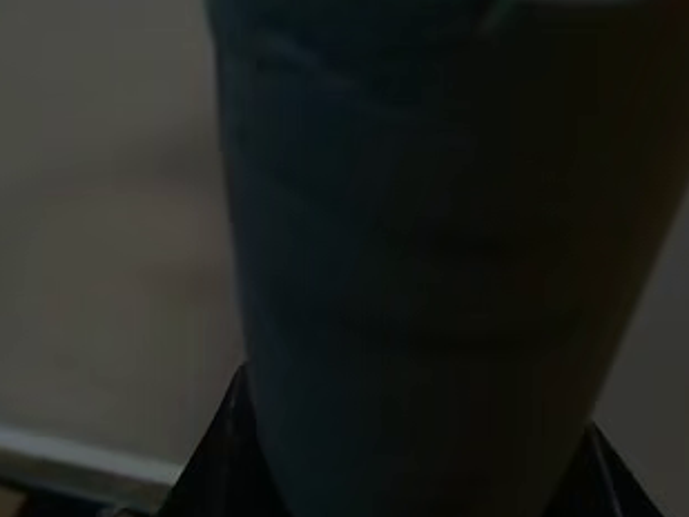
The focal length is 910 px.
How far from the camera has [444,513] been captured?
64 mm

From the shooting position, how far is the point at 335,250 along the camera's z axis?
0.053 meters

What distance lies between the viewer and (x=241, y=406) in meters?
0.074

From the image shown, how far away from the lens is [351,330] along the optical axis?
0.178 feet

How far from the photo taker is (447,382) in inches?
2.20

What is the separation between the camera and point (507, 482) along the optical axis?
64 mm

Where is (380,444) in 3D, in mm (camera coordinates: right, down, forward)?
(2, 12, 60)

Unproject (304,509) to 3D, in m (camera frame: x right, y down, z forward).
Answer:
(-0.003, 0.018, 0.067)

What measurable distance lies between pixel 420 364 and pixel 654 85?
0.023 m

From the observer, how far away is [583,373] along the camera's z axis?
6.0 centimetres

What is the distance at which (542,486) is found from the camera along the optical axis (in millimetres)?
68

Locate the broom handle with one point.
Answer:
[471, 168]
